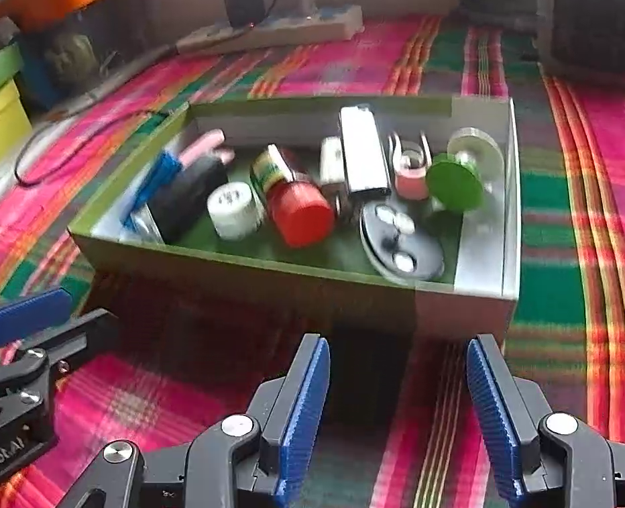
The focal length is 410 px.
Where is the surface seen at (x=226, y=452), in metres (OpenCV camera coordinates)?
(-0.018, 0.038, 0.073)

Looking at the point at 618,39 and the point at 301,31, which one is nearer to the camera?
the point at 618,39

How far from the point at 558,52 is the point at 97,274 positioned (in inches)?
16.02

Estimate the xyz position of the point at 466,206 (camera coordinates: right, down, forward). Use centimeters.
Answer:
(7.8, -2.4, 20.0)

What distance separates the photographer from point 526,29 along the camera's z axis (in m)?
0.389

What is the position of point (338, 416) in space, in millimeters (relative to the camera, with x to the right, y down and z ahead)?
(8, 64, 154)

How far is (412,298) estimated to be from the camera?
148mm

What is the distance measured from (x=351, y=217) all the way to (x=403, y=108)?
8.3 cm

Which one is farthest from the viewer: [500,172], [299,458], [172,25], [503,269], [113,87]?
[172,25]

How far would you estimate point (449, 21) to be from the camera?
0.450m

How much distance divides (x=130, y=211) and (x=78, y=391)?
106mm

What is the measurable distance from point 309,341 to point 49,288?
9.00 inches

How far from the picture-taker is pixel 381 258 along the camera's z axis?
17.0 centimetres

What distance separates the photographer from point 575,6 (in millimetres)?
251

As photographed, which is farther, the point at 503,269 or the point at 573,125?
the point at 573,125

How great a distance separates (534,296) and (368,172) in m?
0.101

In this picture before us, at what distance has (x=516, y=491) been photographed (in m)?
0.060

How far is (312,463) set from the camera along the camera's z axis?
0.143 meters

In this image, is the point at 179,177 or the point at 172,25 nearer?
the point at 179,177

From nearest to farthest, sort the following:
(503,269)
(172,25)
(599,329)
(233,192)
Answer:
(599,329), (503,269), (233,192), (172,25)

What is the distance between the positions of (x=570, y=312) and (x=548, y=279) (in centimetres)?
2.1

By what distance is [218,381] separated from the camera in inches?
6.91

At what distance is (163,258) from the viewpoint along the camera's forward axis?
0.192m
